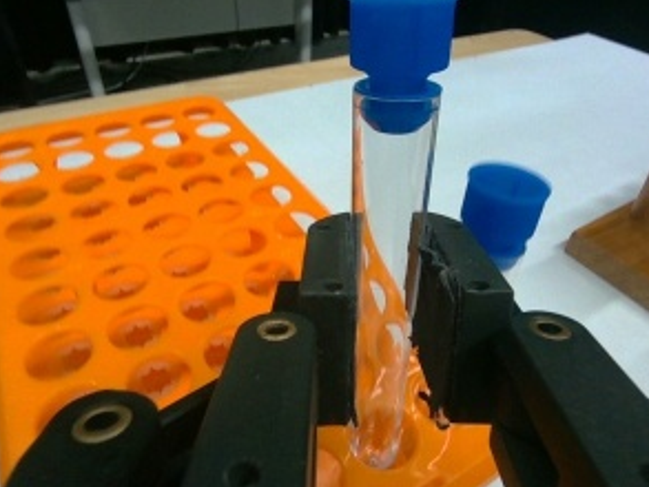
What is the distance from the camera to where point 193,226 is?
0.624 feet

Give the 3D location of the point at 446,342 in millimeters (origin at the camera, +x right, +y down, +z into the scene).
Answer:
(20, 16, 78)

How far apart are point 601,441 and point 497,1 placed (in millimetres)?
1458

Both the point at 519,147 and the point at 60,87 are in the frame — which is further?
the point at 60,87

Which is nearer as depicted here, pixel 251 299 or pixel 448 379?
pixel 448 379

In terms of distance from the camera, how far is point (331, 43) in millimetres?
2316

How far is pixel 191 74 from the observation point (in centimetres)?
196.7

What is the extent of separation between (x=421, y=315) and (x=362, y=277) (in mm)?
16

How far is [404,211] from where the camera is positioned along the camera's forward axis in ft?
0.235

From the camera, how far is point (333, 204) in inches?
11.30

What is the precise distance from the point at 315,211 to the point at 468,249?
0.399 ft

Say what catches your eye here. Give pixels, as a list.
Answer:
- blue-capped glass tube (390, 249)

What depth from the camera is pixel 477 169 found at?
3.88 inches

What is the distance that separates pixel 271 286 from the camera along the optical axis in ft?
0.555

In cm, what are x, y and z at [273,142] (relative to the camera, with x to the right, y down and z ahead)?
(-3.6, -7.1, 34.0)

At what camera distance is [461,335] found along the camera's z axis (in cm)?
7.5

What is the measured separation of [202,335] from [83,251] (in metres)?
0.063

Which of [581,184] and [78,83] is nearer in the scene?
[581,184]
